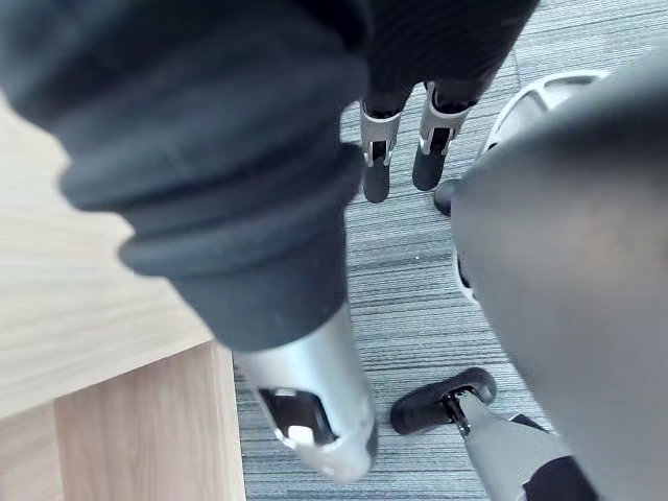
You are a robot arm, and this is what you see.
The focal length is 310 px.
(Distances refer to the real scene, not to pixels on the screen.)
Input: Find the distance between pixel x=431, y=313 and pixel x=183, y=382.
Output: roughly 0.468 m
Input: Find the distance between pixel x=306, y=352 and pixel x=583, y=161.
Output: roughly 0.085 m
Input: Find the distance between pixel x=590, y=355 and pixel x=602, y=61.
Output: roughly 0.673 m
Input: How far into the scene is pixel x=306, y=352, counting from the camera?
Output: I'd say 0.045 m.
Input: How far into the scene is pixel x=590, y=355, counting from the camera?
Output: The camera is 0.085 m from pixel x=590, y=355.
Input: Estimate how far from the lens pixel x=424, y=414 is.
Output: Maybe 0.530 m.
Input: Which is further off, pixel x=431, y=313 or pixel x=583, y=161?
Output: Pixel x=431, y=313 is farther.
